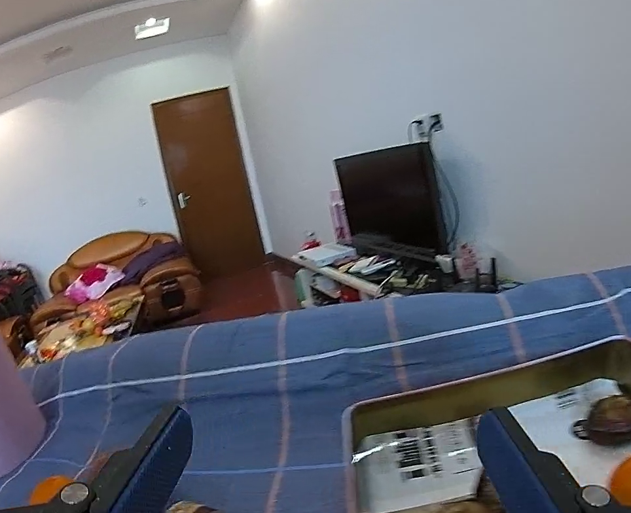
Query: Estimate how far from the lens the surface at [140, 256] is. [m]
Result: around 3.442 m
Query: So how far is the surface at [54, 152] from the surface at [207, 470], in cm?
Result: around 451.4 cm
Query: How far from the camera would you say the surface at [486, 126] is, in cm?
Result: around 131.9 cm
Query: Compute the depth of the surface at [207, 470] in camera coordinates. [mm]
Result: around 250 mm
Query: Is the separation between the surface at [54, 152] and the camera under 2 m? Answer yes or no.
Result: no
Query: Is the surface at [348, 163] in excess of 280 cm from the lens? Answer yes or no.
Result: no
